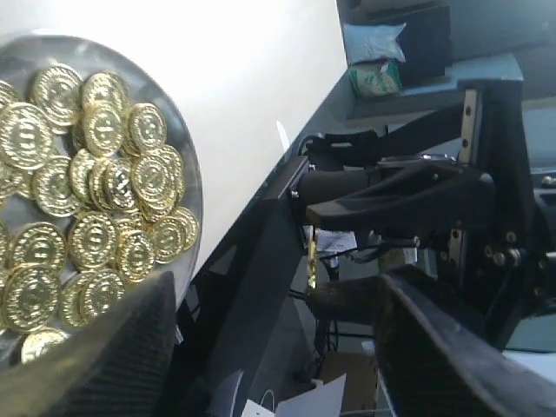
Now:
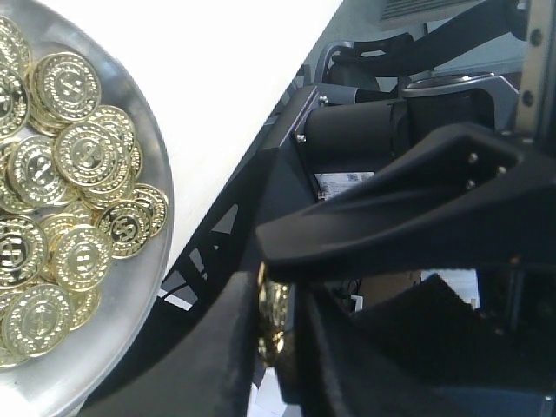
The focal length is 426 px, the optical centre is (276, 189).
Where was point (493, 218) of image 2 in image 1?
[446, 199]
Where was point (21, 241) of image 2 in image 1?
[102, 232]
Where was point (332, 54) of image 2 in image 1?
[305, 142]
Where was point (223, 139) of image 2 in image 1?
[235, 186]
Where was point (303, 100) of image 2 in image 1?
[296, 166]
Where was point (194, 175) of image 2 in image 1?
[213, 211]
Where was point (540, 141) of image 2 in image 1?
[472, 165]
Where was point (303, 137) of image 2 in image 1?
[296, 193]
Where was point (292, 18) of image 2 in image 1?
[289, 102]
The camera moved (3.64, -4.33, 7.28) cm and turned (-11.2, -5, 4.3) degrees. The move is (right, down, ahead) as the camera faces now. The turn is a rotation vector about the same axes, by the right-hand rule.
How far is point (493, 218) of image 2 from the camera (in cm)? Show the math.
In image 1: (446, 199)
Lens distortion: small
Corrected for the turn = (446, 199) rotated by (11.2, 5, -4.3) degrees = (491, 99)
Parallax in y = 99 - 218 = -119 px
Pixels from centre = 99 - 189 = -90 px
Depth = (focal length * move down - pixels from centre * move ahead) / parallax = (426 * (-4.33) - (-90) * 7.28) / (-119) = (-1844.58 - (-655.2)) / (-119) = -1189.38 / (-119) = 10.0 cm
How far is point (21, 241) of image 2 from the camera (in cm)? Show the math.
In image 1: (102, 232)
Lens distortion: small
Corrected for the turn = (102, 232) rotated by (11.2, 5, -4.3) degrees = (145, 160)
Parallax in x = 145 - 21 = 124 px
Pixels from centre = 145 - 276 = -131 px
Depth = (focal length * move right - pixels from centre * move ahead) / parallax = (426 * 3.64 - (-131) * 7.28) / 124 = (1550.64 - (-953.68)) / 124 = 2504.32 / 124 = 20.2 cm
